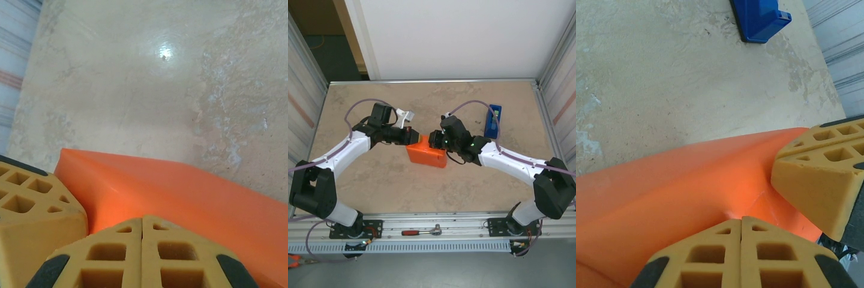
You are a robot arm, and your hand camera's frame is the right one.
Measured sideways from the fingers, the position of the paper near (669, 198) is 2.5 centimeters left.
